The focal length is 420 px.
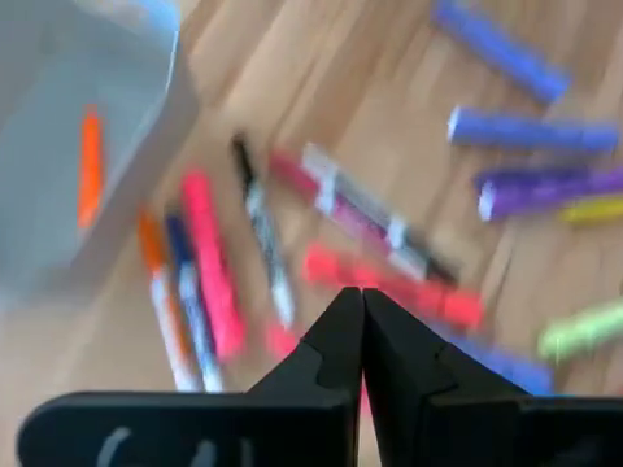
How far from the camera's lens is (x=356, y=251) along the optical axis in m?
0.283

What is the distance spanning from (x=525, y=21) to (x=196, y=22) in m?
0.257

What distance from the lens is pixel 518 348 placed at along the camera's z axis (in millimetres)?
267

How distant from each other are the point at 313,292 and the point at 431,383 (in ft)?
0.715

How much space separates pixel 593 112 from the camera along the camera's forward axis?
0.305 m

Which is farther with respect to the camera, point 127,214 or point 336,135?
point 336,135

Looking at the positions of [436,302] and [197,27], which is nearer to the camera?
[436,302]

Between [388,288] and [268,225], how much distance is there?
0.091 metres

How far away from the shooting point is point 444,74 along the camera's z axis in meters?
0.314

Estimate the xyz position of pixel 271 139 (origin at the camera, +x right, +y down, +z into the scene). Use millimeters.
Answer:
(-28, -67, 303)

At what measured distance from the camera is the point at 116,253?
279 millimetres

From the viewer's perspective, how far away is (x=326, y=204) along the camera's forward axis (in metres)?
0.291

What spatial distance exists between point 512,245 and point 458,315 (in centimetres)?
6.6

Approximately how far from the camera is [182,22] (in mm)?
327

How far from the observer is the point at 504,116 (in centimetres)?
30.4

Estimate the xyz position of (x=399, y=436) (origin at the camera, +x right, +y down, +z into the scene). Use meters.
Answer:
(0.015, 0.035, 0.072)

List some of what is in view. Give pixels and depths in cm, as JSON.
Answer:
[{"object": "orange marker", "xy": [90, 162], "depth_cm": 29.4}]

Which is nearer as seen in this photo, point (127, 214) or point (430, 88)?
point (127, 214)
